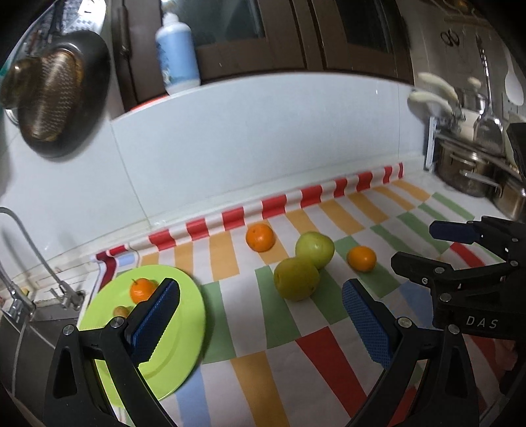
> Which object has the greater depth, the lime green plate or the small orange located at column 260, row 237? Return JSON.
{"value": "small orange"}
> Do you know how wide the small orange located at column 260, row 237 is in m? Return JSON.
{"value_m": 0.043}
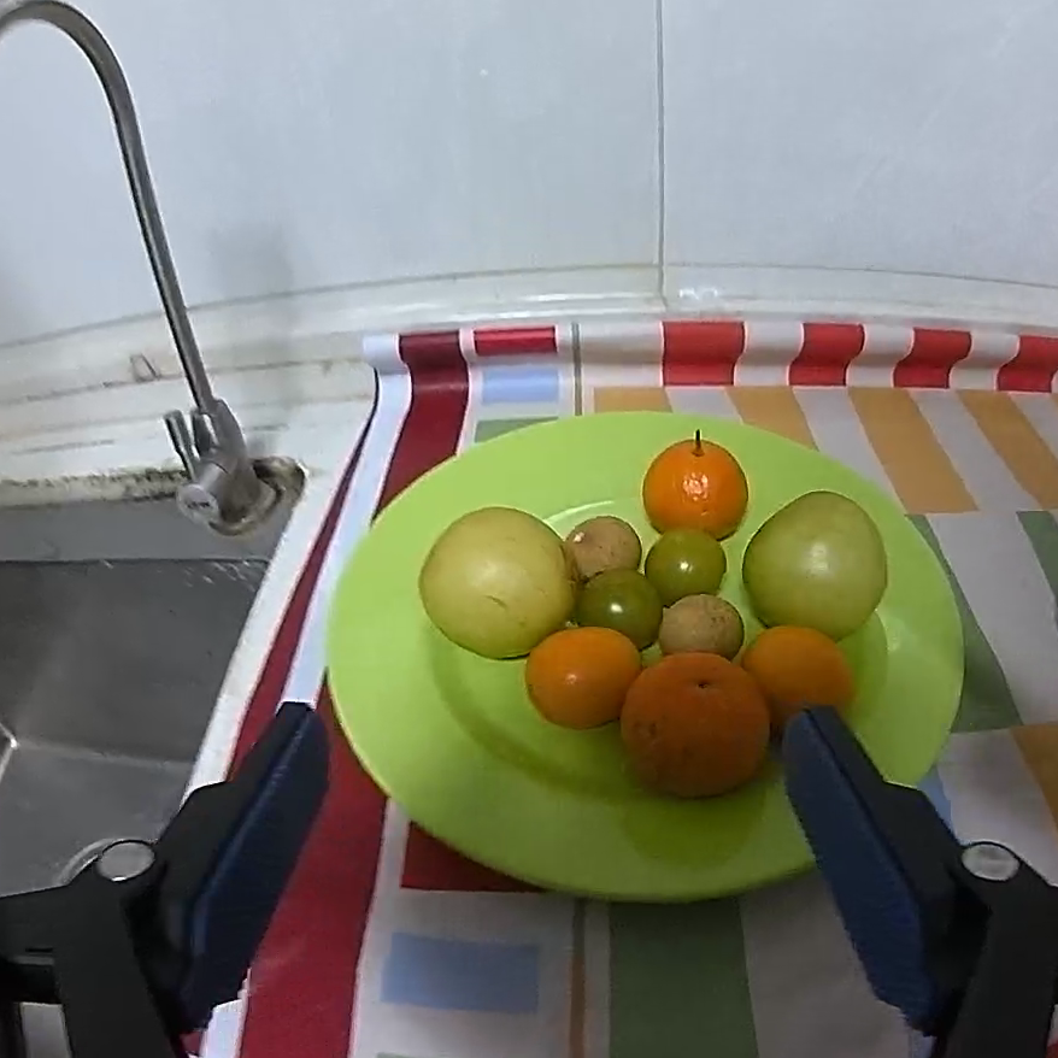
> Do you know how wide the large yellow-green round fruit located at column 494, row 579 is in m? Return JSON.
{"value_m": 0.047}
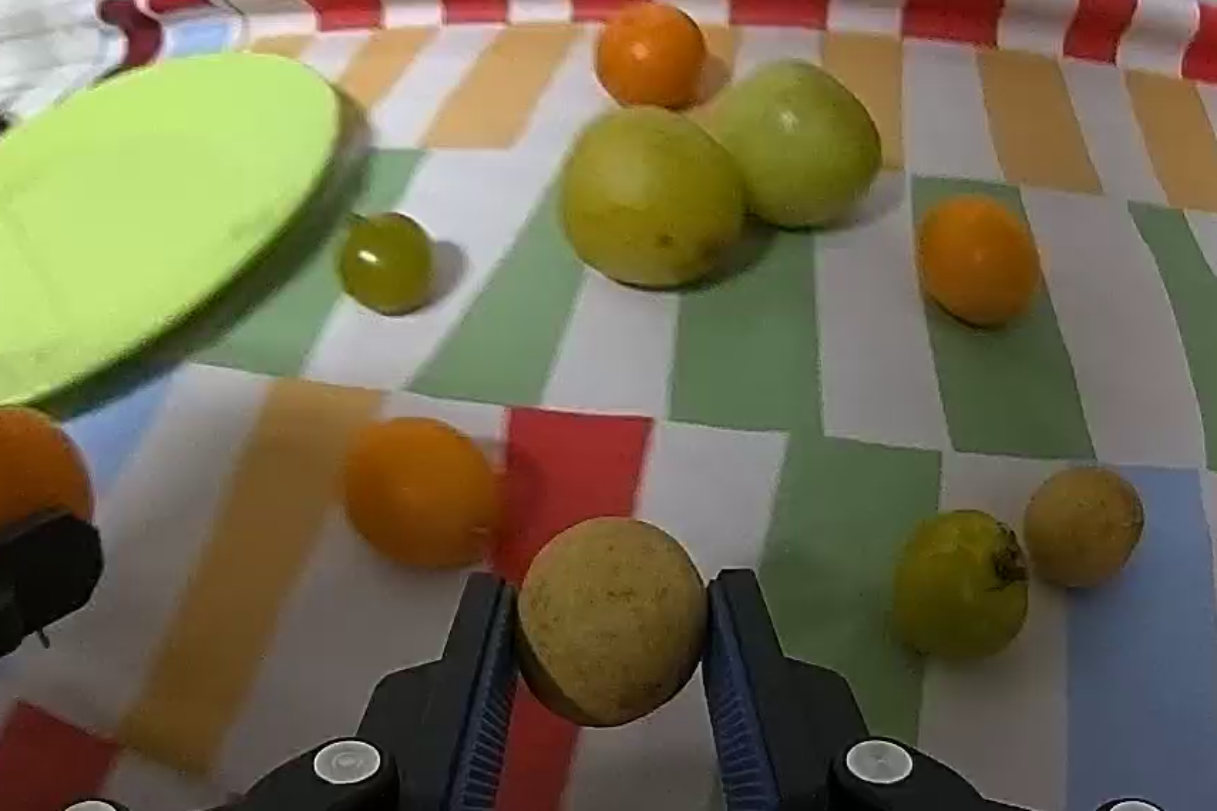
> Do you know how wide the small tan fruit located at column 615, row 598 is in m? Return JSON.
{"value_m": 0.023}
